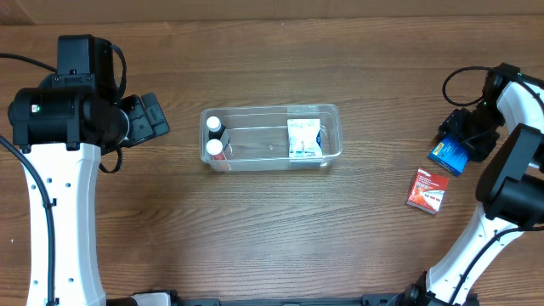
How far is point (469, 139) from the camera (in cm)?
85.0
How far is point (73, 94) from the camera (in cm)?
39.0
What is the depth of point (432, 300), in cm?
67.0
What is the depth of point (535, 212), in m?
0.541
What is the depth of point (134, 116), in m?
0.571
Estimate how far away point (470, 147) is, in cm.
85.5
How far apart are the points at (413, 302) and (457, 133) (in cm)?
38.1
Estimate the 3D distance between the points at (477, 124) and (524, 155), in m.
0.302
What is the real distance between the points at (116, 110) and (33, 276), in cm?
22.8
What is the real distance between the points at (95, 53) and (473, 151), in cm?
77.3
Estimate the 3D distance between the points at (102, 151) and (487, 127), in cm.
72.7
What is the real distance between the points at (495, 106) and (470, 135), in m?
0.094
